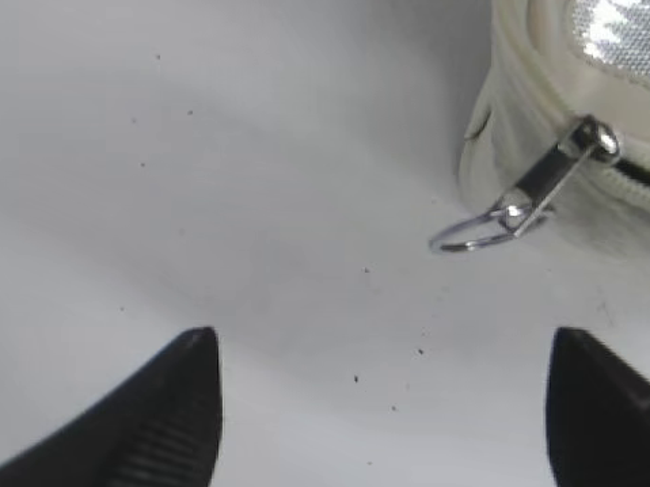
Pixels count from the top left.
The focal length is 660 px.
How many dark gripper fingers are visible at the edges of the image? Two
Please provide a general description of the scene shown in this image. A cream-coloured item with a metal zip pull and a shiny, textured patch rests on a pale surface at the upper right. Small dark specks are scattered across the surface. Two dark, blurred gripper fingers enter the view from the lower corners.
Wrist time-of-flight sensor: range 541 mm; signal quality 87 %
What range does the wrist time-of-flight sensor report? The sensor reports a range of 541 mm.
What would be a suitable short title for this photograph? Robot Gripper Approaching a Cream Pouch
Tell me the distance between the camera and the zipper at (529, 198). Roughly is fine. The zipper at (529, 198) appears at a camera distance of 14 cm.
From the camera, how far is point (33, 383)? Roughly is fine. The distance between the lens and point (33, 383) is 29 cm.
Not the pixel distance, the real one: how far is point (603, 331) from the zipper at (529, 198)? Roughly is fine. Measured point to point, point (603, 331) and the zipper at (529, 198) are 14 cm apart.
